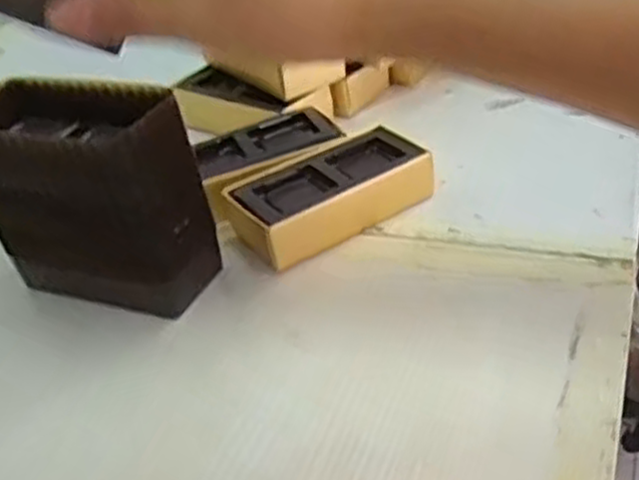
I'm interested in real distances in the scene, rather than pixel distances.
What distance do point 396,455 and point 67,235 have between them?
0.202m

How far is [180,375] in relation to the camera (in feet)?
1.325

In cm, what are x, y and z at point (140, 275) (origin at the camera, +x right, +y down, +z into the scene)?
(-9.2, 1.8, 41.0)

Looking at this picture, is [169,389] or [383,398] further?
[169,389]

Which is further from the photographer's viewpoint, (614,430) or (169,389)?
(169,389)

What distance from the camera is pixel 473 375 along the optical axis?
361 millimetres

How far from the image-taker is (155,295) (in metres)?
0.417

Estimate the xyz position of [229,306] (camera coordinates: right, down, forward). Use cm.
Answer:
(-4.9, 3.7, 43.4)

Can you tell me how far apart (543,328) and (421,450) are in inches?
3.70

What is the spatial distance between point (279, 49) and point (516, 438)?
18.9cm

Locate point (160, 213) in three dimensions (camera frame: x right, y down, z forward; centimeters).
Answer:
(-7.8, -1.3, 39.3)

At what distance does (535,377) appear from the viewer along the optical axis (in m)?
0.351

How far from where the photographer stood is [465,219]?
454 mm

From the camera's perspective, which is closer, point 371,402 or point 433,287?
point 371,402

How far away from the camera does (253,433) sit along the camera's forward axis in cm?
36.3

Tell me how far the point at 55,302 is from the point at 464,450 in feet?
0.825

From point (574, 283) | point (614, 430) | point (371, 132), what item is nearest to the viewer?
point (614, 430)

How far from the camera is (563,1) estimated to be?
0.256m

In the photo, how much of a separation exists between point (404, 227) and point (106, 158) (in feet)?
0.572

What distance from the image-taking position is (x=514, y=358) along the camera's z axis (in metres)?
0.363

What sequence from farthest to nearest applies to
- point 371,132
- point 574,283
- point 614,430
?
point 371,132 > point 574,283 > point 614,430

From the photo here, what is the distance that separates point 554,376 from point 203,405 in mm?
170

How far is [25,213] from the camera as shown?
1.355ft
